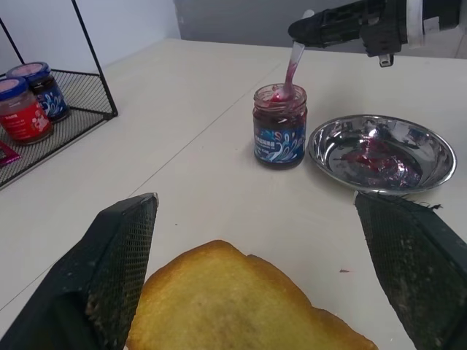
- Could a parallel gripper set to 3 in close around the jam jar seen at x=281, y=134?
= Yes.
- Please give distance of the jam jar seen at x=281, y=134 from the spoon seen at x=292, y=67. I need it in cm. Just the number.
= 6.8
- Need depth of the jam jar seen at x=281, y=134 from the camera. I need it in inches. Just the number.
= 11.2
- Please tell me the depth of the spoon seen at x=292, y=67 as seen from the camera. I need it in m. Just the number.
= 0.286
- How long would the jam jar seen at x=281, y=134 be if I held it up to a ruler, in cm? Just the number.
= 8.8
